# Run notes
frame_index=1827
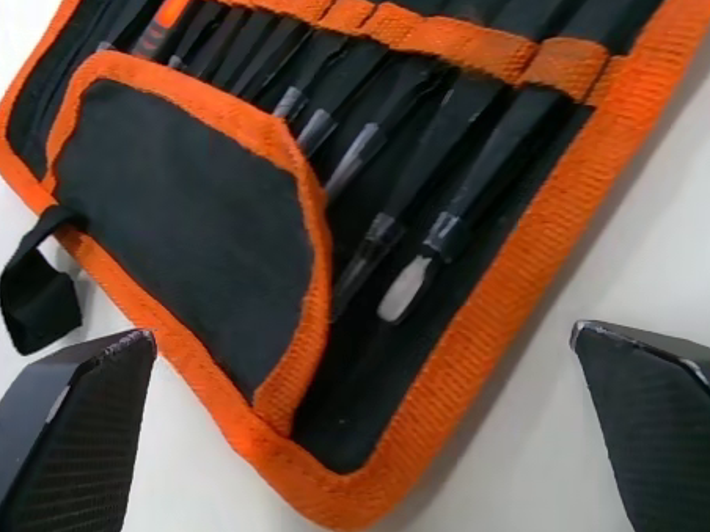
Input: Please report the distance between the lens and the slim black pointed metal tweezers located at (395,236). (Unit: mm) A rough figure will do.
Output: About 120 mm from the camera.
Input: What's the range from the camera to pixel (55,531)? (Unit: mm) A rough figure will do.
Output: I'd estimate 61 mm.
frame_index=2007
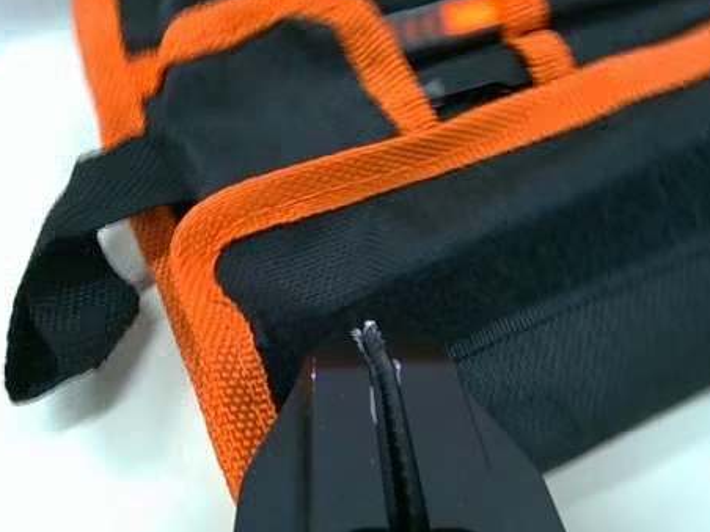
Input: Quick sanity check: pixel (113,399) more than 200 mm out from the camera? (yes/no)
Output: No
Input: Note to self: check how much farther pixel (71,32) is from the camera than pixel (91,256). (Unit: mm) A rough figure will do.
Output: Pixel (71,32) is farther by 39 mm.
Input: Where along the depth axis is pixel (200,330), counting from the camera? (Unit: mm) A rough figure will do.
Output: About 100 mm from the camera.
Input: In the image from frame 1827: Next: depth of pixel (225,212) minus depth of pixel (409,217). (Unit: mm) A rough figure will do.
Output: My estimate is 21 mm.
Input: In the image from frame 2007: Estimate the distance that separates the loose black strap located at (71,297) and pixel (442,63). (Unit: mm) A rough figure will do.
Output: Straight line: 95 mm.
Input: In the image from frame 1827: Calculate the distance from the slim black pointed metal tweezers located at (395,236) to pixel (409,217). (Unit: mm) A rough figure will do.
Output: Roughly 4 mm in a straight line.
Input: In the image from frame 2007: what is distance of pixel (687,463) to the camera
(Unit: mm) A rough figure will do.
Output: The depth is 110 mm.
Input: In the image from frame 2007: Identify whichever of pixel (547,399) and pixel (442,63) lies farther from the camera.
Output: Pixel (442,63).
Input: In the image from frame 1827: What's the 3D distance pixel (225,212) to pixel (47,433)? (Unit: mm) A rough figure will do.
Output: Approximately 85 mm.
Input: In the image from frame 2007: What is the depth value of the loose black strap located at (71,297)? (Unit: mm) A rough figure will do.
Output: The loose black strap located at (71,297) sits about 112 mm away.
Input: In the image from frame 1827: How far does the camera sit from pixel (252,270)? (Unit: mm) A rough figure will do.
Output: I'd say 133 mm.
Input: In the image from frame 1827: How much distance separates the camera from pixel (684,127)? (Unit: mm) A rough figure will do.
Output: The depth is 105 mm.
